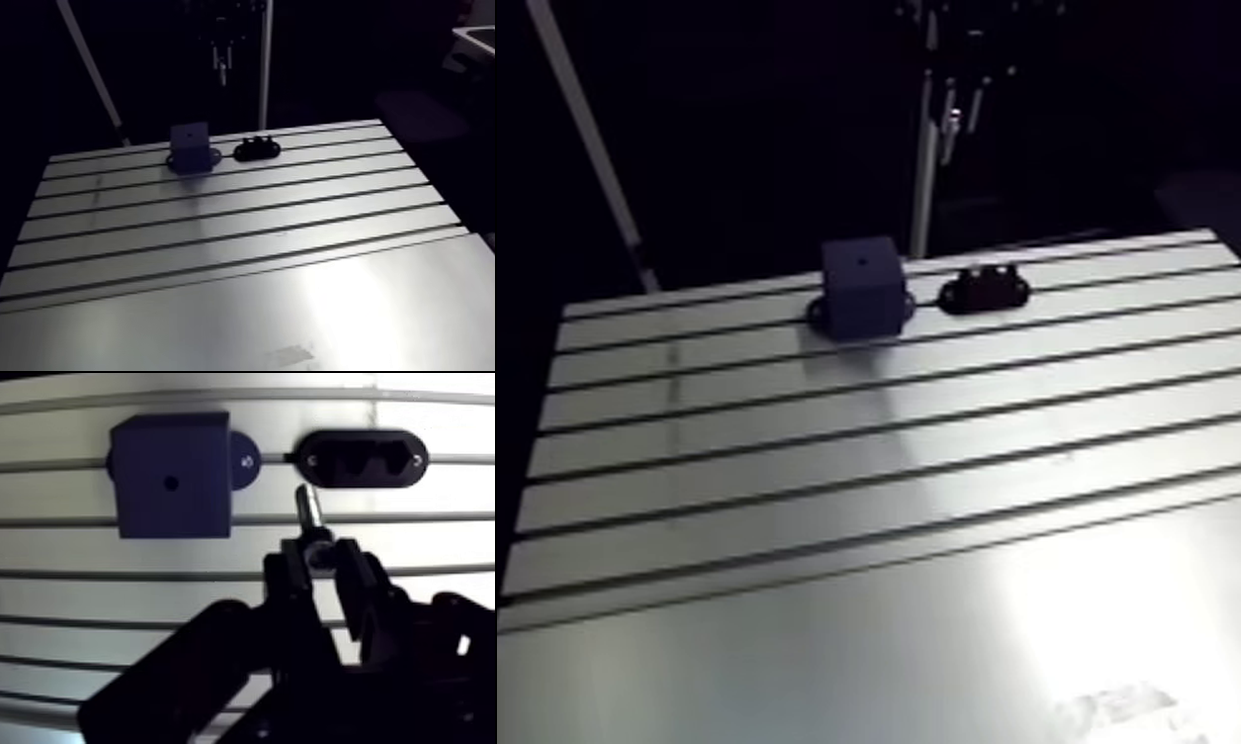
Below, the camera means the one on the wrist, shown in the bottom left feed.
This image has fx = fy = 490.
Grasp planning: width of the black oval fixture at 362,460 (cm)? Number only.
4.4
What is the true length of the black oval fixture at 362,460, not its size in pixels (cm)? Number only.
11.2
